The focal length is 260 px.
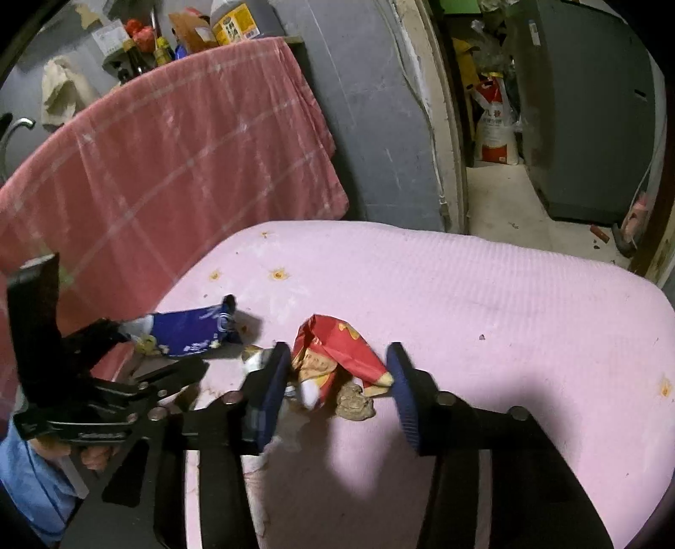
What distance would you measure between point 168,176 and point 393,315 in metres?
0.290

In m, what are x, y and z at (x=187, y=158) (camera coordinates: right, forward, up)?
(-0.183, 0.258, 0.152)

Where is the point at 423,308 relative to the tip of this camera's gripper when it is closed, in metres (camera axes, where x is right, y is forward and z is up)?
(0.048, 0.010, 0.021)

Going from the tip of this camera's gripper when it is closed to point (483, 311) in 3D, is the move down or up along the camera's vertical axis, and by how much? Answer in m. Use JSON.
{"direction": "up", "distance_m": 0.020}

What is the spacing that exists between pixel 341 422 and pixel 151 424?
84 millimetres

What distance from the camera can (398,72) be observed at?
14.34 inches

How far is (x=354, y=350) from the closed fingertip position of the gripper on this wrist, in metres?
0.023

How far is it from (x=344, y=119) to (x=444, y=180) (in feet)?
0.858

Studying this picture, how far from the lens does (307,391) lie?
0.105 meters

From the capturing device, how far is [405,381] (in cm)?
8.7

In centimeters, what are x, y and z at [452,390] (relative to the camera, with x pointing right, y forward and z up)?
(5.4, 10.2, -4.9)

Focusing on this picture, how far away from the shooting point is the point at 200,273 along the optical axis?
0.238m

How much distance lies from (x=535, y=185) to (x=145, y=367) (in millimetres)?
1347

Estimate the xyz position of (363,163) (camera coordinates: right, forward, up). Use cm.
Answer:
(6.8, 56.3, 27.7)

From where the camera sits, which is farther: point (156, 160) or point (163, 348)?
point (156, 160)

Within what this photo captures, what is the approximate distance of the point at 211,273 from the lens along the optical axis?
0.224 meters

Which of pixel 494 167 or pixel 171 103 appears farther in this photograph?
pixel 494 167

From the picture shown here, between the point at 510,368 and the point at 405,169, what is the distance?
0.533 m

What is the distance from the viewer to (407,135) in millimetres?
467

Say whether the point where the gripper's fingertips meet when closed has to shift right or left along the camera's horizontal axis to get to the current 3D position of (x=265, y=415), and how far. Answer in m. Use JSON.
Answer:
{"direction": "left", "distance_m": 0.023}

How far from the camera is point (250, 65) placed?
0.929ft

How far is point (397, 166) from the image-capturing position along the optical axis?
0.535 meters

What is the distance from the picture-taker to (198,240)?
302 mm

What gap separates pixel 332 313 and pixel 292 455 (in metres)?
0.087

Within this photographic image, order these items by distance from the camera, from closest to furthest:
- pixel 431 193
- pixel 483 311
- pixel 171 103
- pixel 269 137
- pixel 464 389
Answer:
pixel 464 389 < pixel 483 311 < pixel 171 103 < pixel 269 137 < pixel 431 193

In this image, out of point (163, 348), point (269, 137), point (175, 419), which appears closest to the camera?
point (175, 419)

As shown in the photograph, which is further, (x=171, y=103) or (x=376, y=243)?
(x=171, y=103)
